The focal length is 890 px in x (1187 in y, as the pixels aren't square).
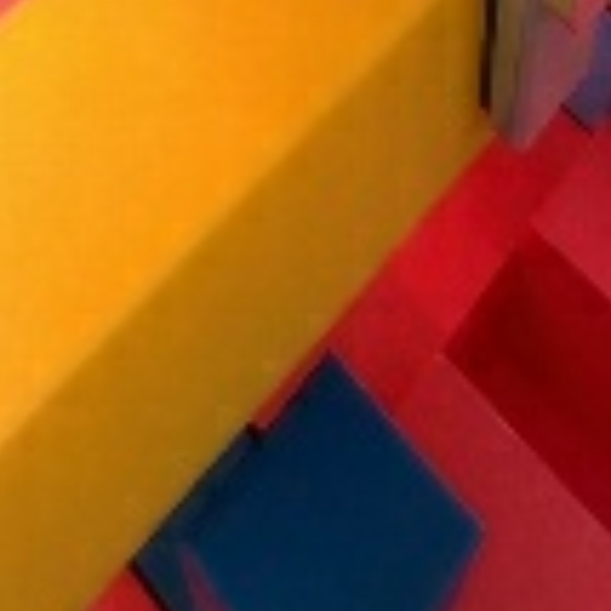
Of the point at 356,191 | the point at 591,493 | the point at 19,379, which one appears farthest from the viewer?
the point at 591,493

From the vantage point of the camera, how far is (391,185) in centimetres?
12.1

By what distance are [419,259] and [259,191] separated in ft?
0.393

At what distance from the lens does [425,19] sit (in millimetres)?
107

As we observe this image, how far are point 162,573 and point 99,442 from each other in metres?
0.092

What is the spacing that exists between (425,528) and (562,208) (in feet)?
0.336

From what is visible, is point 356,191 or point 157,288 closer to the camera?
point 157,288

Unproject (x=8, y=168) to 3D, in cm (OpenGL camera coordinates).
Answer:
(-3.2, 1.1, -10.0)

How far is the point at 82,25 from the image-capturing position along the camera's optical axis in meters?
0.108

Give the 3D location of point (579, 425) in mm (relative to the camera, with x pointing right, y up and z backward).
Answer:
(73, -24, -235)

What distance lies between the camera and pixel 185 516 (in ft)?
0.626

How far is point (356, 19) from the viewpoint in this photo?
0.106 meters

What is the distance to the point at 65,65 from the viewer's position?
0.346 feet

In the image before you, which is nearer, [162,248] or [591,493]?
[162,248]

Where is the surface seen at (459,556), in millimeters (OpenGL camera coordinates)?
(21, -25, -123)

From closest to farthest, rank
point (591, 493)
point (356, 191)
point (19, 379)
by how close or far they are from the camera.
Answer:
point (19, 379) < point (356, 191) < point (591, 493)

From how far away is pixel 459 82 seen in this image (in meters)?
0.122

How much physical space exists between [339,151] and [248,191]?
0.049ft

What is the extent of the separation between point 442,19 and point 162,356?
0.046 metres

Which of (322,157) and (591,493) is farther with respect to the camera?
(591,493)

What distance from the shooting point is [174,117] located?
10.2cm

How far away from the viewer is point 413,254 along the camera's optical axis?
0.215m

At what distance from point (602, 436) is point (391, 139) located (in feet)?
0.459
